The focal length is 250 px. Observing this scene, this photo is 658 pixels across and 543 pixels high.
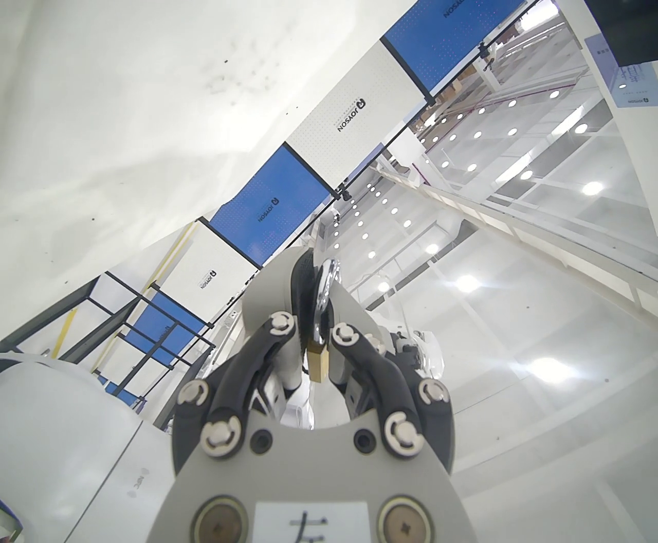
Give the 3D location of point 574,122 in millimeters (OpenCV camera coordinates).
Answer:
(7041, -4123, 6090)

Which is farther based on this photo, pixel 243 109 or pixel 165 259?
pixel 165 259

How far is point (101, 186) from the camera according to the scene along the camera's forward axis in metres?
0.15

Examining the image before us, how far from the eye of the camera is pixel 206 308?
13.224ft

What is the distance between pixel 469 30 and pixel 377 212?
6.74 m

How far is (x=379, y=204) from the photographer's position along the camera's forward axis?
8920mm

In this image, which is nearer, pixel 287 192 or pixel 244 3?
pixel 244 3

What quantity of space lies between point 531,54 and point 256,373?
496.68 inches

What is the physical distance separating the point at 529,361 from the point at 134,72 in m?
7.80

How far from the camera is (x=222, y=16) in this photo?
0.374ft

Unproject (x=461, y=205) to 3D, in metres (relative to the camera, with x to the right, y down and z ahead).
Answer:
(4.116, -1.901, 7.024)

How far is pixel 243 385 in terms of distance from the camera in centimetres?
6.9

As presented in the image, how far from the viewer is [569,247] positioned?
16.982 feet

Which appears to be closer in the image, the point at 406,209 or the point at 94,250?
the point at 94,250

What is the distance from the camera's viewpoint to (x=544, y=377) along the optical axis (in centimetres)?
530.0

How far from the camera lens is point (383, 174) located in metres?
9.12

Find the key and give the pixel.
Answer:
(326, 288)

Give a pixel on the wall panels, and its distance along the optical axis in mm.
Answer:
[288, 190], 3042 mm

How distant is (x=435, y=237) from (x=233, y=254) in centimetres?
626.6
